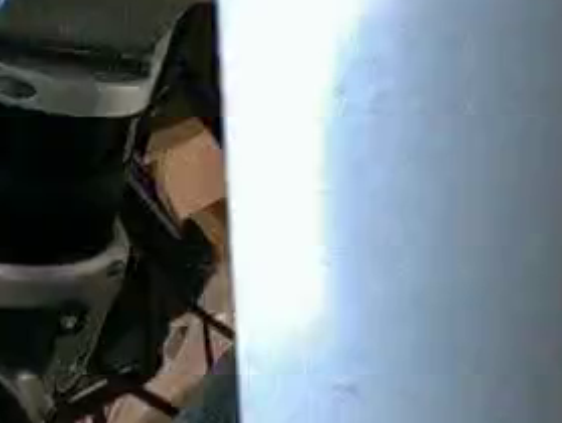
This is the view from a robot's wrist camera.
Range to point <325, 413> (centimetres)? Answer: 5.9 cm
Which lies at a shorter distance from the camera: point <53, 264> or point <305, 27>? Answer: point <305, 27>
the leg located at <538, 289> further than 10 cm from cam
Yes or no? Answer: no
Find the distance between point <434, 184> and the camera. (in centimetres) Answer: 5.1 cm
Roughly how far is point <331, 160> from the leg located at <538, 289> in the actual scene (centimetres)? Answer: 1.6 cm
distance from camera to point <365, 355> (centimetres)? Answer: 5.6 cm
